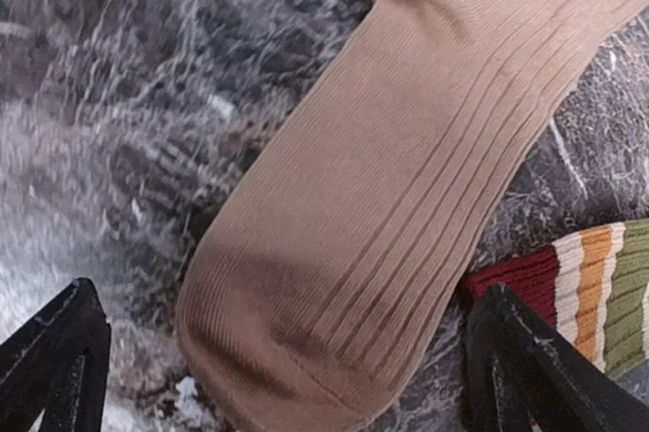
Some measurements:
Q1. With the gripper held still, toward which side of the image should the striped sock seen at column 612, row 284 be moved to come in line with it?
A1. Left.

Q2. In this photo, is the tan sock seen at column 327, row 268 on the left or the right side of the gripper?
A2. Right.

